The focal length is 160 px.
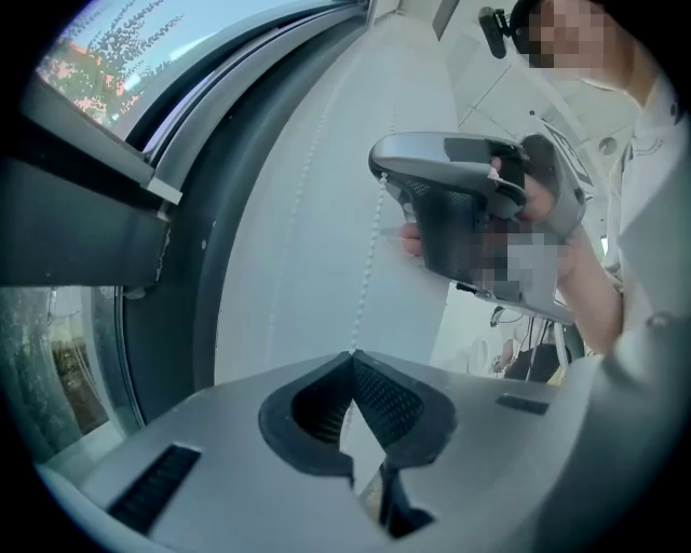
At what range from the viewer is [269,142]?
0.137m

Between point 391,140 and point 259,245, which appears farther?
point 259,245

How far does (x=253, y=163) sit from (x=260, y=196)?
0.111ft

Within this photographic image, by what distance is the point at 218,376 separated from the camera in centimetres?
13.1

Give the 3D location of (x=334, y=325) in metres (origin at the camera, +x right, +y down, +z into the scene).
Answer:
(-0.012, 0.047, 0.146)

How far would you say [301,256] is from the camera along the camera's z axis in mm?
150

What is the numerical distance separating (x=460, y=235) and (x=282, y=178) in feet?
0.559

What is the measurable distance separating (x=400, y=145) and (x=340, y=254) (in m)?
0.100

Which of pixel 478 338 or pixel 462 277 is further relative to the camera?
pixel 478 338

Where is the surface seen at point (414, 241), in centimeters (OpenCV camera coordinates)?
(5.5, -2.7, 12.7)

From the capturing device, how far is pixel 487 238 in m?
0.090

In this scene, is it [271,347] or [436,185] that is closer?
[436,185]

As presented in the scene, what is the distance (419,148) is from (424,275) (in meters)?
0.115

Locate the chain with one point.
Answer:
(371, 254)

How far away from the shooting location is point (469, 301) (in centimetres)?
173.6

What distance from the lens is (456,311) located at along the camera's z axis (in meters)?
1.716

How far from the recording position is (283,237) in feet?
0.481

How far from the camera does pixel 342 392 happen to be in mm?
87
